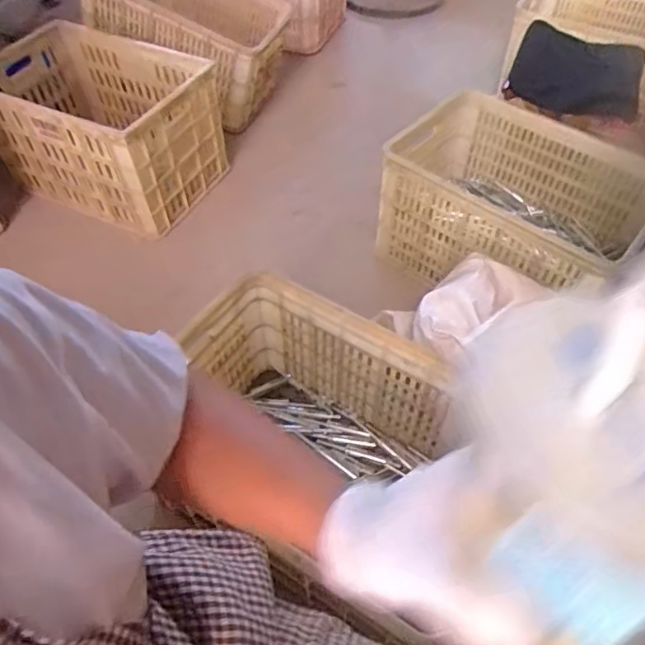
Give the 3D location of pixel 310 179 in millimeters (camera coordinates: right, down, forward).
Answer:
(-37, -444, 1677)

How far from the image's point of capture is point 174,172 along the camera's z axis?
138.2cm

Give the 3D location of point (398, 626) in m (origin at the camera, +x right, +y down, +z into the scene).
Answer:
(0.082, 0.326, 0.580)

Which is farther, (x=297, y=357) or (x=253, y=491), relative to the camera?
(x=297, y=357)

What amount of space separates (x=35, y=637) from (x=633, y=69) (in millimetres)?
1497

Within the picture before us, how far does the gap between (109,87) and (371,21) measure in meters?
1.100

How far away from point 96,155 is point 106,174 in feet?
0.174

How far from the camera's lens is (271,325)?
1023mm

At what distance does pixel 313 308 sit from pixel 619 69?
0.984m

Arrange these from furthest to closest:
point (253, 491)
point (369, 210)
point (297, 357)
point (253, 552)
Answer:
point (369, 210), point (297, 357), point (253, 552), point (253, 491)

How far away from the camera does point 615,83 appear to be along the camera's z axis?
1.258 metres

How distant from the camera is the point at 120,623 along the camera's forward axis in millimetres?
284

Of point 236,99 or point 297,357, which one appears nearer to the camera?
point 297,357

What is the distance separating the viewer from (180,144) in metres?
1.402

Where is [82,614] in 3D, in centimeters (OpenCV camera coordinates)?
(-11.4, 13.9, 26.1)

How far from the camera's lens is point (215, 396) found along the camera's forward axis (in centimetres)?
36.7

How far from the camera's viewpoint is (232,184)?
1701mm

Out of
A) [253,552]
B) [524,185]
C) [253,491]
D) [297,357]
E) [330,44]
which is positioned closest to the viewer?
[253,491]

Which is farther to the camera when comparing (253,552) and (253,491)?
(253,552)

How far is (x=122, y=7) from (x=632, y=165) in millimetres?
1443

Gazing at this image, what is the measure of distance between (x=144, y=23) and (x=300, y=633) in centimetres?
165.8

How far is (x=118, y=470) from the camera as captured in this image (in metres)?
0.308

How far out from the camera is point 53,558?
0.785 feet
